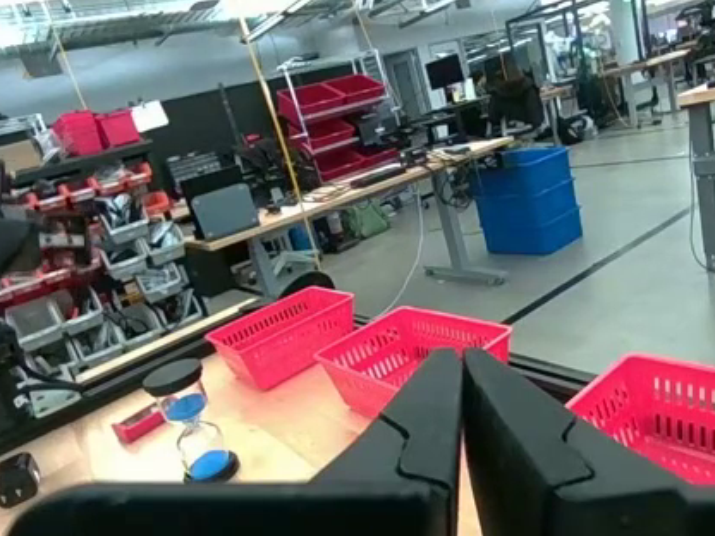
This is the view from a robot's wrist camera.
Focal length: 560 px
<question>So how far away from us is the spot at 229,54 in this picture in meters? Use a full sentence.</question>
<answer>Seen from the camera, the spot at 229,54 lies at a depth of 4.64 meters.</answer>
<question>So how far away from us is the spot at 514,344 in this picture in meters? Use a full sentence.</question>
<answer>Seen from the camera, the spot at 514,344 lies at a depth of 2.21 meters.</answer>
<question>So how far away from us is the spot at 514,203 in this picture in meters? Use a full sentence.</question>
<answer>Seen from the camera, the spot at 514,203 lies at a depth of 3.05 meters.</answer>
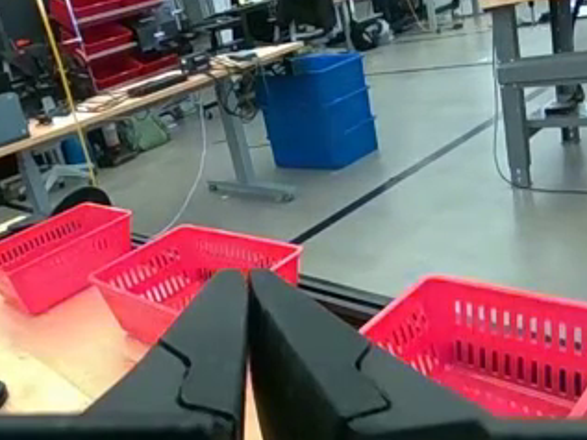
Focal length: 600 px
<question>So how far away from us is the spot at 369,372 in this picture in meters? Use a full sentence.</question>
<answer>Seen from the camera, the spot at 369,372 lies at a depth of 0.07 meters.</answer>
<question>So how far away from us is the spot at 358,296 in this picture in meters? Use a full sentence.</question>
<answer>Seen from the camera, the spot at 358,296 lies at a depth of 0.45 meters.</answer>
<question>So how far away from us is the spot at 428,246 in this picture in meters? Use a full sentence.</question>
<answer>Seen from the camera, the spot at 428,246 lies at a depth of 2.27 meters.</answer>
